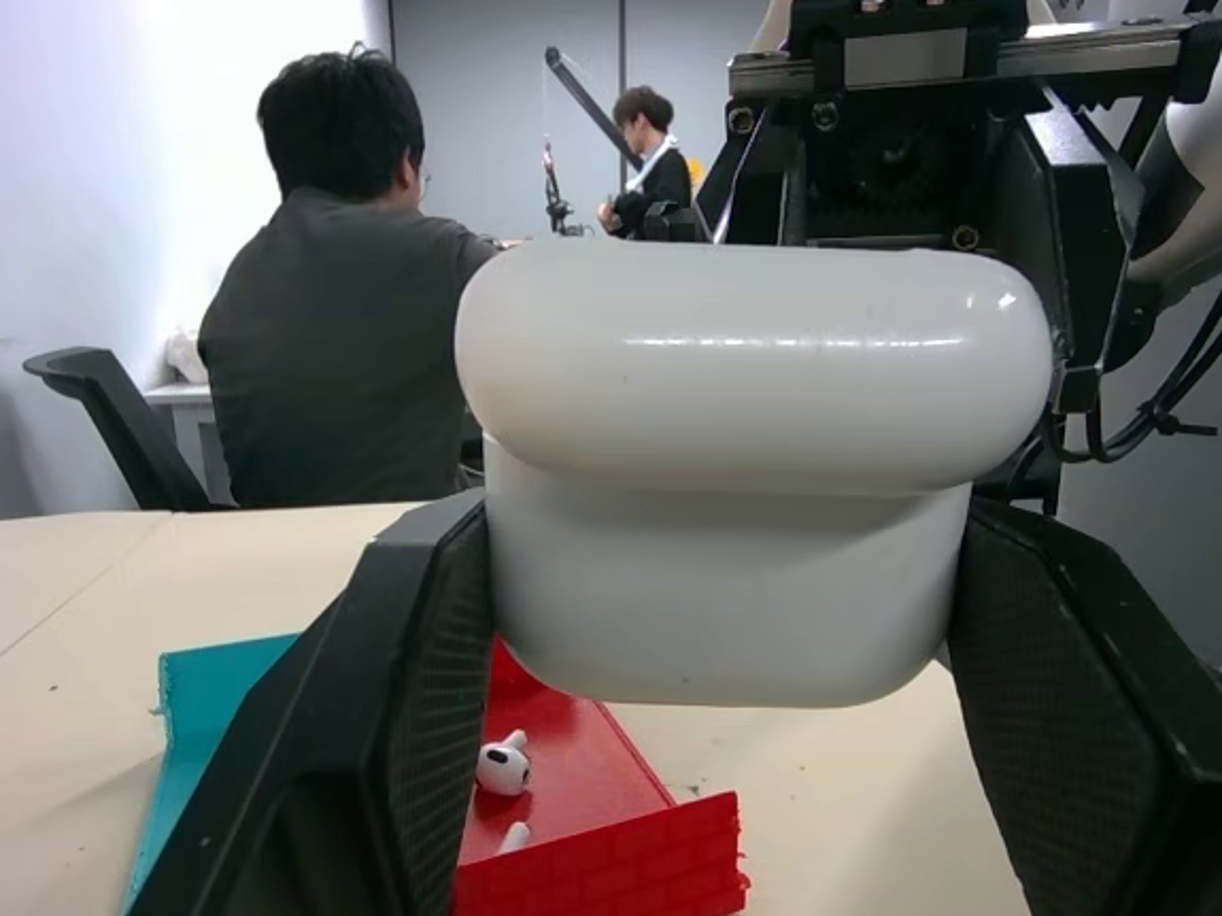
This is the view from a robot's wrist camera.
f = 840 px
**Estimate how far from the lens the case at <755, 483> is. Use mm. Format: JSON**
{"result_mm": 77}

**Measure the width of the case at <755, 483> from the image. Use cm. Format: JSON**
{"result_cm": 4.8}

